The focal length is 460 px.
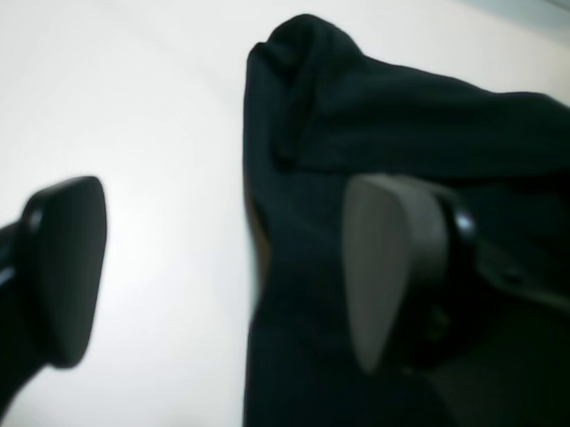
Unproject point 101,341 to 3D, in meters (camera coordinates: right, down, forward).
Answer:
(-0.077, 0.054, 0.183)

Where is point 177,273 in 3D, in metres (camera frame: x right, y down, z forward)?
(-0.051, 0.028, 0.212)

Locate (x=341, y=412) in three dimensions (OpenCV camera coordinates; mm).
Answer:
(26, 92, 213)

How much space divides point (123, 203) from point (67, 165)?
32 millimetres

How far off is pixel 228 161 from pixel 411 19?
24.3cm

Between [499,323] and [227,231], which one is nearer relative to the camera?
[499,323]

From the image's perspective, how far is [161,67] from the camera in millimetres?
268

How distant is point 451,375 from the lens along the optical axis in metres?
0.09

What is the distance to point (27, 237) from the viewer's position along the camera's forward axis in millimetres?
73

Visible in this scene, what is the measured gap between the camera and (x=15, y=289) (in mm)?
72

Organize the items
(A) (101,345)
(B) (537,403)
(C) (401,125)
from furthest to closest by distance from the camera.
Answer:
(C) (401,125) > (A) (101,345) > (B) (537,403)

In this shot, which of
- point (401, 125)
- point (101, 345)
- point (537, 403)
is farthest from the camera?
point (401, 125)

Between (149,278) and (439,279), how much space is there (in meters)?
0.15

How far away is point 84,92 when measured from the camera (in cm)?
23.7

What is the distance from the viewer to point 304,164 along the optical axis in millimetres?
281

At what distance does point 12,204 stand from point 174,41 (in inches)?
5.71

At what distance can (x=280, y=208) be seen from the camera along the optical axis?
0.820 feet

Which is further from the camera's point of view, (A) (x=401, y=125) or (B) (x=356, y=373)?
(A) (x=401, y=125)

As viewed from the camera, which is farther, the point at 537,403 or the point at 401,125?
the point at 401,125

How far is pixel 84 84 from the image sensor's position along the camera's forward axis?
0.24 meters

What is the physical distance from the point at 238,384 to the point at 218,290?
0.04m

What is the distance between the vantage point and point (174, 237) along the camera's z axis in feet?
0.72
